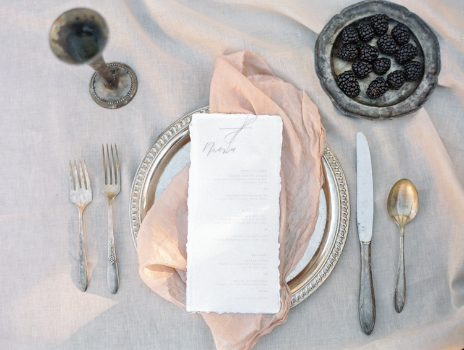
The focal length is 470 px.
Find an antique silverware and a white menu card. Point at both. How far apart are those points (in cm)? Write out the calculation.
Antique silverware: at (365, 231), depth ≈ 57.4 cm
White menu card: at (234, 214), depth ≈ 55.5 cm
Difference across the image ≈ 16.0 cm
Depth difference = 57.4 - 55.5 = 1.9 cm
Distance = √(difference across the image² + depth difference²) = √(16.0² + 1.9²) = 16.1 cm
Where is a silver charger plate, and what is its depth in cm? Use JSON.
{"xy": [324, 229], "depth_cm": 57.7}
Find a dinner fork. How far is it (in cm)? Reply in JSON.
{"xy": [111, 193], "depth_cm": 58.1}
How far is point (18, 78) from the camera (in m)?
0.607
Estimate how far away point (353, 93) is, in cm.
57.7
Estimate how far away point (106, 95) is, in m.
0.598
